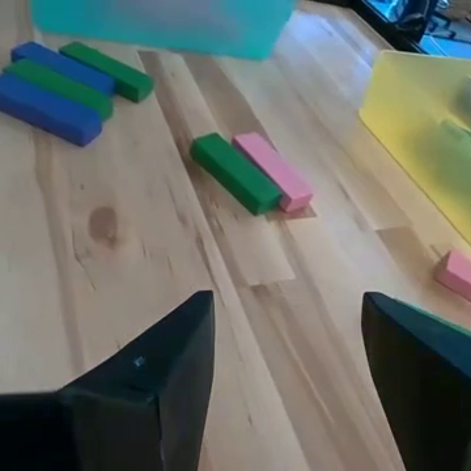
If this photo were rotated a quarter turn clockwise, would the green block at pixel <220, 158> end up below or above the blue block at pixel <58, 115>?
[a] above
[b] below
Answer: [b] below
If the picture were mirrored vertically, on which side of the green block at pixel <220, 158> would the blue block at pixel <58, 115> show up, right or left?
[a] right
[b] left
Answer: [b] left
